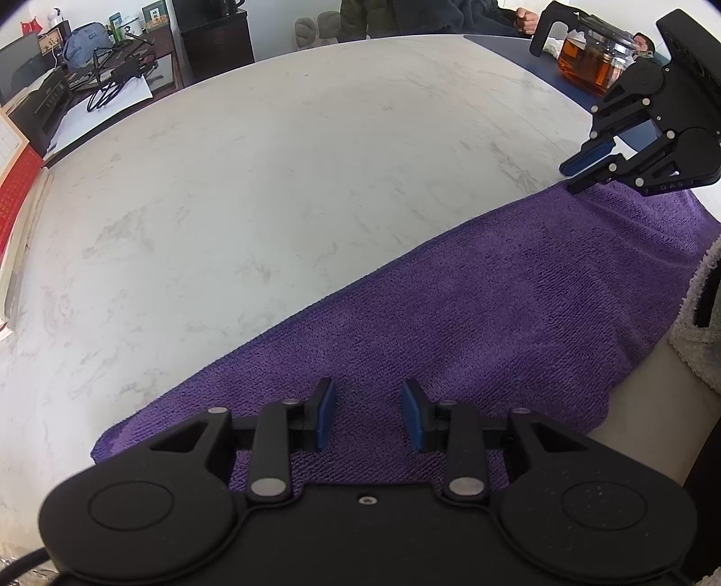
In the real scene, the spot at (457, 396) and the spot at (564, 56) are separated by 56.3 cm, point to point.
Looking through the camera, the spot at (564, 56) is about 35.3 cm away.
Between the spot at (457, 396) and the spot at (371, 282), the one that comes first in depth is the spot at (457, 396).
From where the picture was taken, the spot at (313, 267) is about 20.4 cm away.
In the real scene, the spot at (313, 267) and the spot at (330, 443) are separated by 10.5 cm, point to point.
In terms of distance to the camera, between the spot at (330, 443) and the spot at (429, 318) the larger belongs to the spot at (429, 318).
